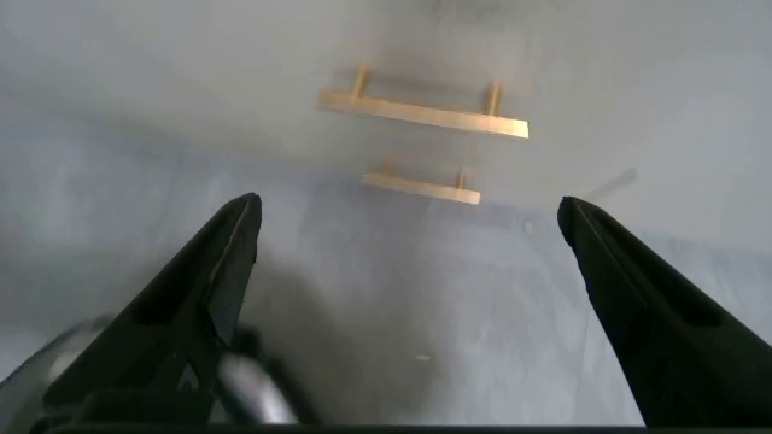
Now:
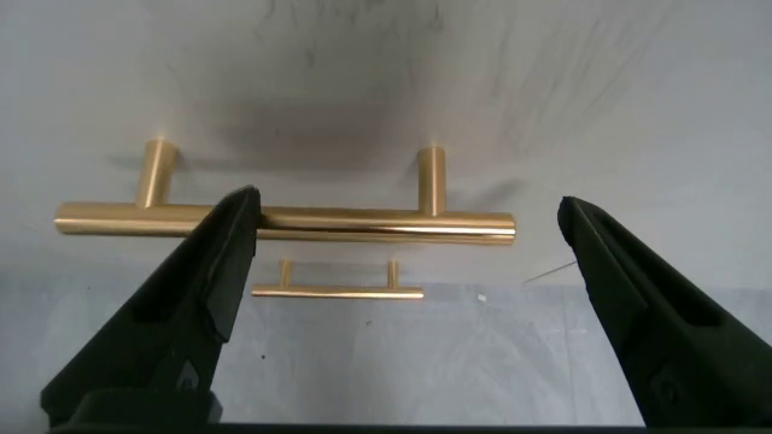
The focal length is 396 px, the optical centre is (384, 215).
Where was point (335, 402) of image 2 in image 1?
[398, 275]
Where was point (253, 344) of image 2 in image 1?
[345, 224]
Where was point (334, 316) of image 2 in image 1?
[407, 215]
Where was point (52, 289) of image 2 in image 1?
[211, 162]
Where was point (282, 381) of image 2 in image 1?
[362, 253]
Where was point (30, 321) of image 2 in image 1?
[197, 181]
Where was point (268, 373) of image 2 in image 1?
[353, 246]
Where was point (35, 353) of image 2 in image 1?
[200, 204]
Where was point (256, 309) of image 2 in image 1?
[350, 200]
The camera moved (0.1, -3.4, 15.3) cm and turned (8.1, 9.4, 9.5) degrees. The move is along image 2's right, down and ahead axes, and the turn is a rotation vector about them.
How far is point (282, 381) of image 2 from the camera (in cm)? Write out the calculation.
In image 1: (362, 253)
Lens distortion: small
Corrected for the turn = (362, 253) rotated by (-8.1, -9.4, -9.5) degrees = (306, 321)
Disparity in y = 321 - 381 = -60 px
Pixels from centre = 321 - 215 = 106 px
Depth = (focal length * move down - pixels from centre * move ahead) / disparity = (396 * (-3.4) - 106 * 15.3) / (-60) = (-1346.4 - 1621.8) / (-60) = -2968.2 / (-60) = 49.5 cm
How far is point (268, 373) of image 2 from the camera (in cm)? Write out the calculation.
In image 1: (353, 246)
Lens distortion: small
Corrected for the turn = (353, 246) rotated by (-8.1, -9.4, -9.5) degrees = (296, 315)
Disparity in y = 315 - 373 = -58 px
Pixels from centre = 315 - 215 = 100 px
Depth = (focal length * move down - pixels from centre * move ahead) / disparity = (396 * (-3.4) - 100 * 15.3) / (-58) = (-1346.4 - 1530) / (-58) = -2876.4 / (-58) = 49.6 cm
